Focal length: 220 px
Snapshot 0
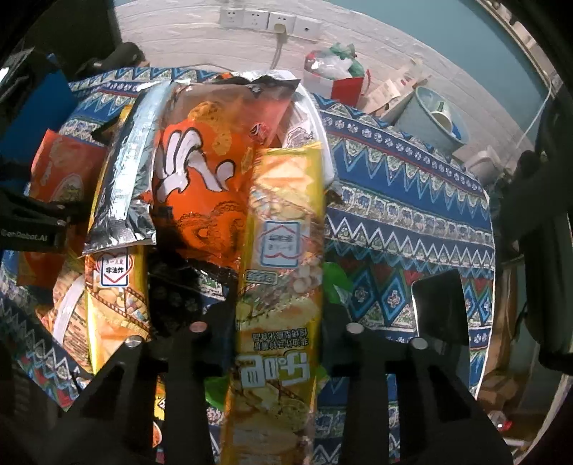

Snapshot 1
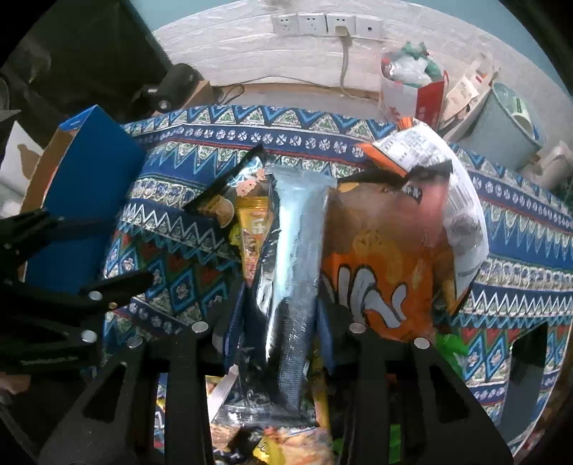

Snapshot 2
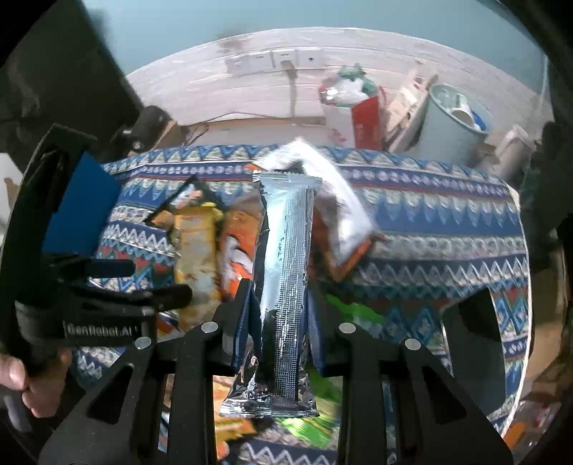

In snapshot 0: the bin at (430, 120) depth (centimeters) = 45
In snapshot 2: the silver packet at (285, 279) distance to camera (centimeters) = 11
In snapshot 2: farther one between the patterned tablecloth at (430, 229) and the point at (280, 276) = patterned tablecloth at (430, 229)
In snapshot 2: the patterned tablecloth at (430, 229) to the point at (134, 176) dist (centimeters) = 43
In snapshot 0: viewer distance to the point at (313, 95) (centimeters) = 21
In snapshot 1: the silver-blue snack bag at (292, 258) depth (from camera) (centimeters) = 11
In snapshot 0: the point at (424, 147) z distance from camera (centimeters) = 21
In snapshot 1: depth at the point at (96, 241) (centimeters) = 21
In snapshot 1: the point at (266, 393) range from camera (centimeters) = 8
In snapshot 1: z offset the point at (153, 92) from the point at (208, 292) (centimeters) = 45
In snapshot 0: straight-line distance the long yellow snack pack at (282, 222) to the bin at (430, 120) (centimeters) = 62
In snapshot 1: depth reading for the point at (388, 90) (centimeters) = 42
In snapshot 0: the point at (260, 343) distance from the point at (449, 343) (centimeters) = 21
